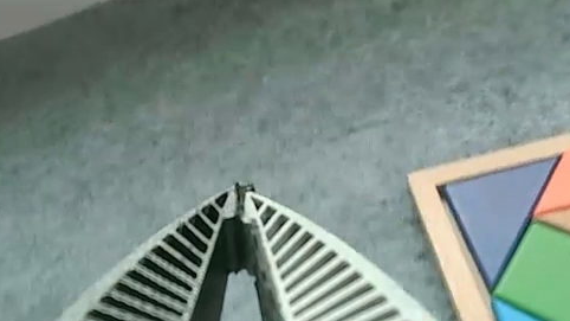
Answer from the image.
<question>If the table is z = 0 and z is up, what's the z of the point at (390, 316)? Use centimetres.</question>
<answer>approximately 11.0 cm</answer>
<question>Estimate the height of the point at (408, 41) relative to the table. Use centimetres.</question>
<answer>approximately 0.0 cm</answer>
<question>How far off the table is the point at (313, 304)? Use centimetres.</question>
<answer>approximately 11.1 cm</answer>
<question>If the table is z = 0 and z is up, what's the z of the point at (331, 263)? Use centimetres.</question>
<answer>approximately 10.7 cm</answer>
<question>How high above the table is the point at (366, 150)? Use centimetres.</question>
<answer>approximately 0.0 cm</answer>
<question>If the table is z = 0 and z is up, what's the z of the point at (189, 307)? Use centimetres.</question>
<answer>approximately 11.7 cm</answer>
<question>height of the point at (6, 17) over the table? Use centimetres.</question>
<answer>approximately 1.8 cm</answer>
